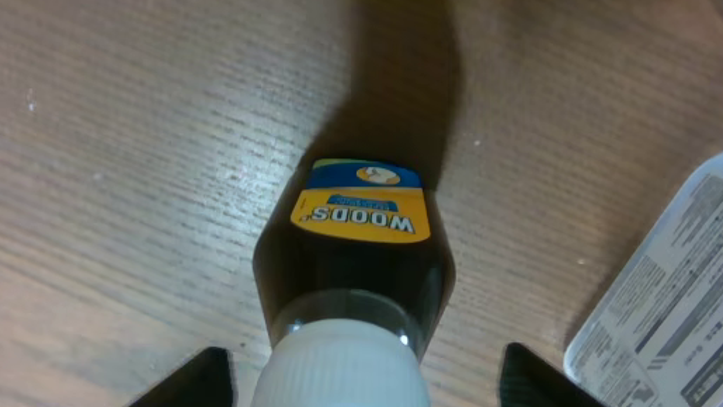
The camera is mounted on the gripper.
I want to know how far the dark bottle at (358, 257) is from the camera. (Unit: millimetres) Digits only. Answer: 98
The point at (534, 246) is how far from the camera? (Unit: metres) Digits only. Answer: 0.177
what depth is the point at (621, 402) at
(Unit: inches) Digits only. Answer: 6.0
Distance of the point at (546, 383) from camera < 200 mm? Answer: yes
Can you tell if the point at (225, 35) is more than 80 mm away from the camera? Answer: yes
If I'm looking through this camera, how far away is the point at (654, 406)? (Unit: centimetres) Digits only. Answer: 13.7
